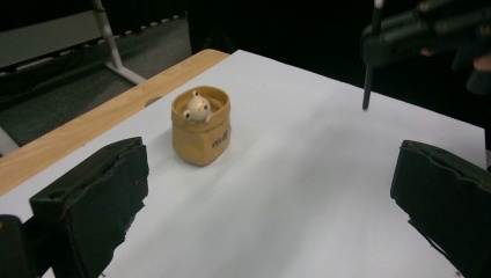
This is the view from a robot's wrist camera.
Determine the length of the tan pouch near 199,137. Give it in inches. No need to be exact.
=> 4 inches or so.
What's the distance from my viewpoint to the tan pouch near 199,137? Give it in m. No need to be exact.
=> Around 0.31 metres.
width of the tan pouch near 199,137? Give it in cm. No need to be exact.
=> It's about 7 centimetres across.
